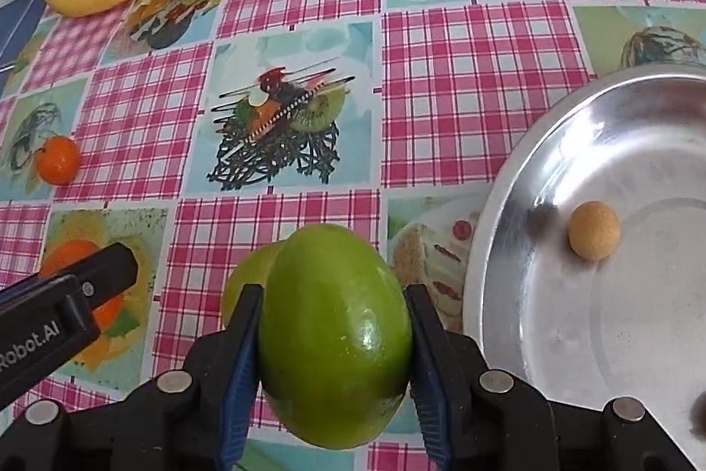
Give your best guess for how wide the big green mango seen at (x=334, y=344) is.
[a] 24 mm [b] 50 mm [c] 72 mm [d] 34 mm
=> d
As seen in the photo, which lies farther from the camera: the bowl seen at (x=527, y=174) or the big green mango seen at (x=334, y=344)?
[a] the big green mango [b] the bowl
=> b
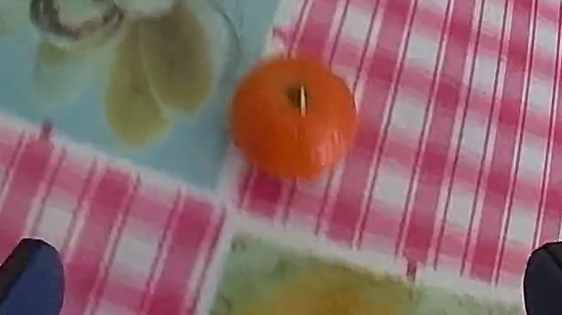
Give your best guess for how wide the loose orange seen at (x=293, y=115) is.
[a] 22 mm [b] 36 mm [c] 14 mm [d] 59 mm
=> b
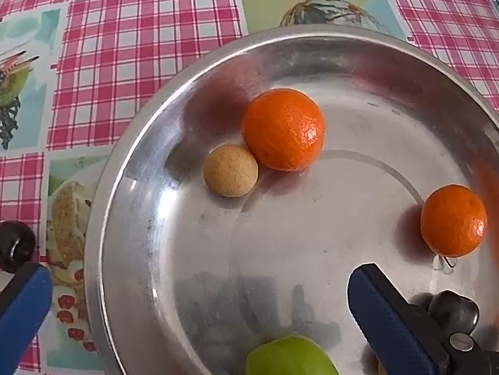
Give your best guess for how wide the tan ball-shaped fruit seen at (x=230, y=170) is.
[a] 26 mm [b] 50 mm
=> a
